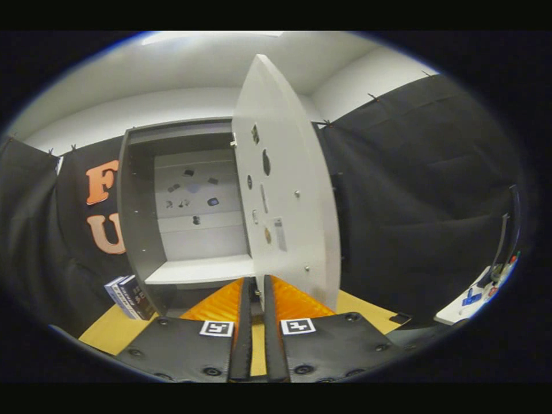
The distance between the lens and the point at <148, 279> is 49 centimeters.
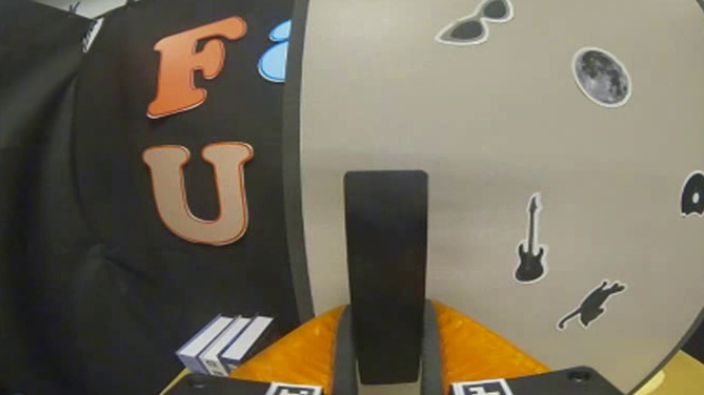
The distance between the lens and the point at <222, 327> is 56 centimeters.
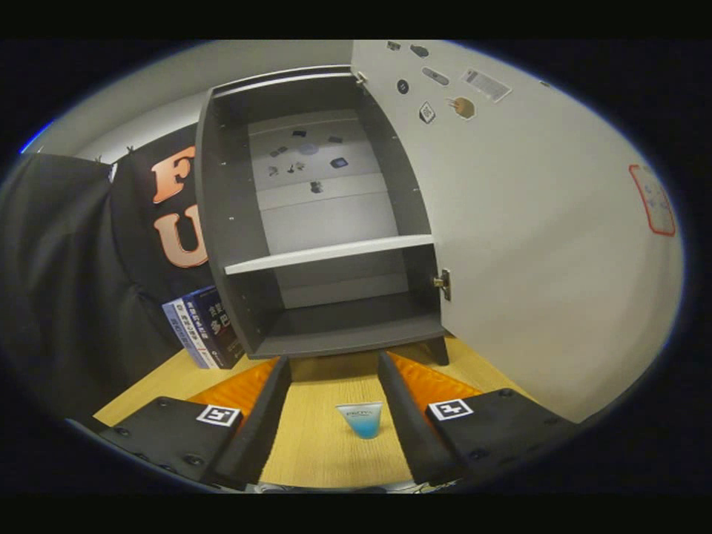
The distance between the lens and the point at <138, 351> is 76 centimeters.
